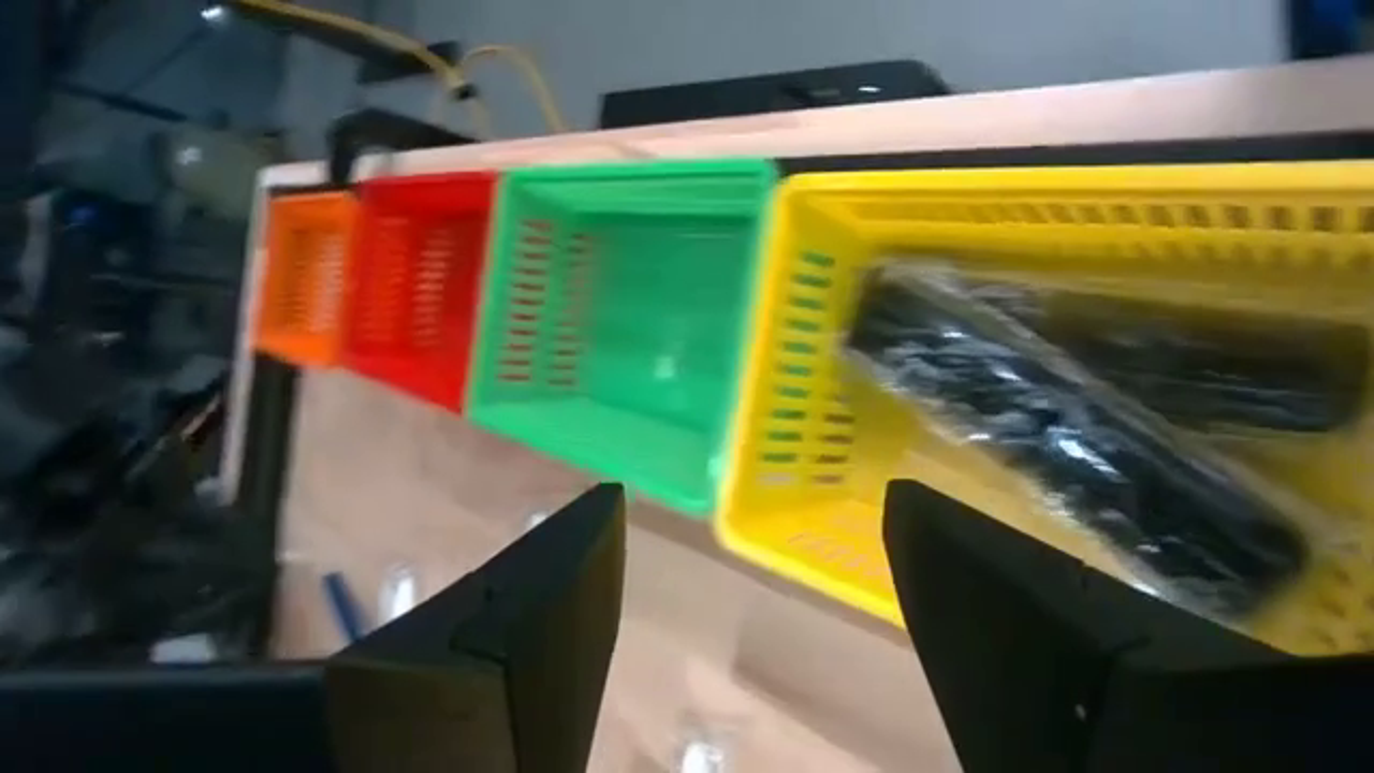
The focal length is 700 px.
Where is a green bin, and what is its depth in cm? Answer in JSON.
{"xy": [623, 269], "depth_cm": 33.5}
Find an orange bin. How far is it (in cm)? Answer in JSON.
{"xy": [288, 303], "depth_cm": 53.7}
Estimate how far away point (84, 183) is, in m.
3.034
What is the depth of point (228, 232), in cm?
325.6
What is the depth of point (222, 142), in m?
3.093
